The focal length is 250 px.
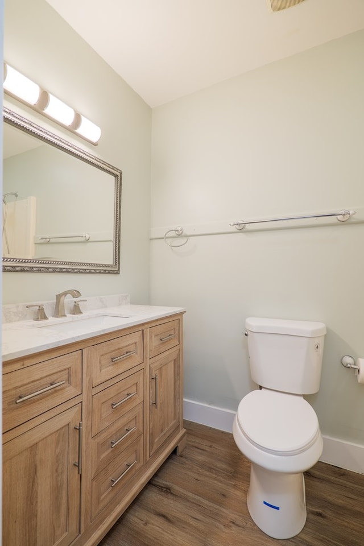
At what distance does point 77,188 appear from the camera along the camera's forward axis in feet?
4.88

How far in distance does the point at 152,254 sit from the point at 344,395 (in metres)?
1.61

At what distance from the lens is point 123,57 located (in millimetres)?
1649

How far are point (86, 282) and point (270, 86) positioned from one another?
5.76ft

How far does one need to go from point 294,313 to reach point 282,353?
293mm

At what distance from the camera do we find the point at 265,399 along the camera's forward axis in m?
1.30

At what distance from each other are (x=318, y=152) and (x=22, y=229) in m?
1.71

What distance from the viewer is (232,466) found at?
4.76ft

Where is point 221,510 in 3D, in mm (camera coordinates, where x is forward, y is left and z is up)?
(1176, -185, -1109)

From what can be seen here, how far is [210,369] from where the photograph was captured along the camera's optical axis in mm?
1854

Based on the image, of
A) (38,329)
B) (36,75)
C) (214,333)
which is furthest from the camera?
(214,333)

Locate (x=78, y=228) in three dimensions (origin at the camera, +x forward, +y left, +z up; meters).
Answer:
(1.49, 0.61, 0.26)

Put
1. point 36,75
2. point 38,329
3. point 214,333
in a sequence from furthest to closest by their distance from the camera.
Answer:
point 214,333
point 36,75
point 38,329

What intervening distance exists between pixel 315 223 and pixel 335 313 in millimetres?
546

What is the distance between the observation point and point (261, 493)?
1.12m

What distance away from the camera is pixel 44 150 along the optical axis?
4.24 feet

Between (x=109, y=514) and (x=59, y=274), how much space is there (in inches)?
43.2

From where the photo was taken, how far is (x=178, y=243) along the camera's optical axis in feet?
6.50

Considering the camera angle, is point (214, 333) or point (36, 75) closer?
point (36, 75)

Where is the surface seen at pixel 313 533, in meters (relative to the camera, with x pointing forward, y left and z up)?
(1.08, -0.56, -1.12)

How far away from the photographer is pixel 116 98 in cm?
176

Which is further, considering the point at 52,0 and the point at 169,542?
the point at 52,0
